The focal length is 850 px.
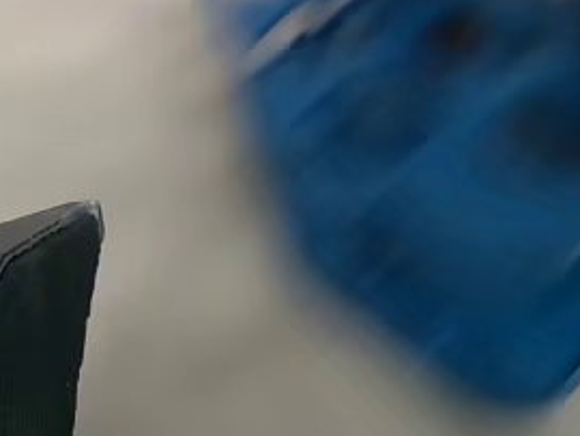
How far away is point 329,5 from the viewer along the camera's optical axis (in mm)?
204

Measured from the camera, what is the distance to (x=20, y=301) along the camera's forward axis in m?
0.08

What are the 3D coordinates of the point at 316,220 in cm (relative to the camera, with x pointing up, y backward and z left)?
(0.0, -16.9, -0.5)

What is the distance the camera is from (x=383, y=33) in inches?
7.51

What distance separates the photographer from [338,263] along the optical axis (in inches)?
6.85

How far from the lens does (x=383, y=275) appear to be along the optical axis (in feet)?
0.53

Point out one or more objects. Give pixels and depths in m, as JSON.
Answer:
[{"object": "rack", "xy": [505, 175], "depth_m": 0.155}]

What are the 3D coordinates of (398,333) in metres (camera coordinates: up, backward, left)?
(-0.023, -0.176, -0.022)

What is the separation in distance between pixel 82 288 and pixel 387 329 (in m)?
0.09

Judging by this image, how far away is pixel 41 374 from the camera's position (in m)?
0.08

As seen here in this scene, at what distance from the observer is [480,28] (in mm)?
191

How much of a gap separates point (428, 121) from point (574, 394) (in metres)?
0.06

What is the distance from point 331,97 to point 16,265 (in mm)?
111

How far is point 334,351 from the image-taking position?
180 millimetres
